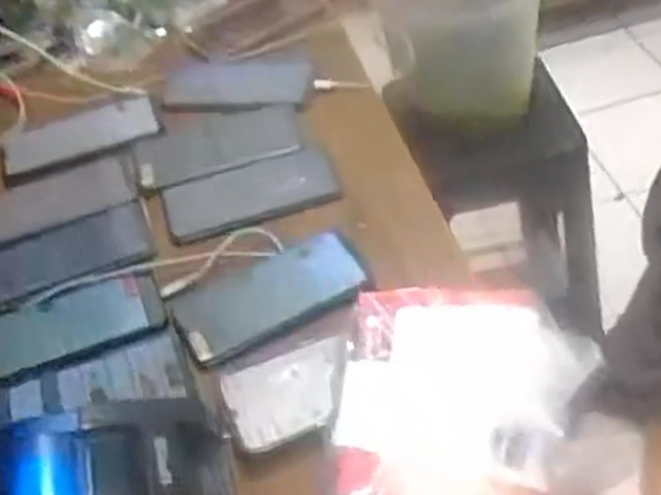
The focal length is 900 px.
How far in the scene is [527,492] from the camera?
0.458 meters

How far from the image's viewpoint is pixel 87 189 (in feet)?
2.988

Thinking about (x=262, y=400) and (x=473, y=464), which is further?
(x=262, y=400)

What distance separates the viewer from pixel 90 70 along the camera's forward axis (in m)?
1.059

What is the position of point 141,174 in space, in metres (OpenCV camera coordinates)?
(-0.187, -0.073, 0.889)

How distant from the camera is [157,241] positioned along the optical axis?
2.674 ft

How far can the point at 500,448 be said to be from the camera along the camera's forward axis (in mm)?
477

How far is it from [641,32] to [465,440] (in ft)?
7.635

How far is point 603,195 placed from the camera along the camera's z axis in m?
1.925

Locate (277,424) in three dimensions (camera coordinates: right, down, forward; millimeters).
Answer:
(-38, 126, 641)

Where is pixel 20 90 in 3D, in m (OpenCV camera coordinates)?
(-0.340, -0.173, 0.985)

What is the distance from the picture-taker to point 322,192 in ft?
2.769

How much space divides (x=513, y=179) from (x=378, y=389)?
0.881 meters

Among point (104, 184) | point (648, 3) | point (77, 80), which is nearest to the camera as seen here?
point (104, 184)

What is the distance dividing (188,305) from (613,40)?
81.81 inches

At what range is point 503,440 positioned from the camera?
47.8 cm

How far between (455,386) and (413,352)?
0.038m

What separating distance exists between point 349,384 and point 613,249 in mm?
1560

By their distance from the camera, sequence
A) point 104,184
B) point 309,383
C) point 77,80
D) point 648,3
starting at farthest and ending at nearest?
1. point 648,3
2. point 77,80
3. point 104,184
4. point 309,383

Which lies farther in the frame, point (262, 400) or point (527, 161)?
point (527, 161)

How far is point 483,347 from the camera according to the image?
0.522 meters

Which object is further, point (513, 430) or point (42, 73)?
point (42, 73)

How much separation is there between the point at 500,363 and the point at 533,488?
7.5cm
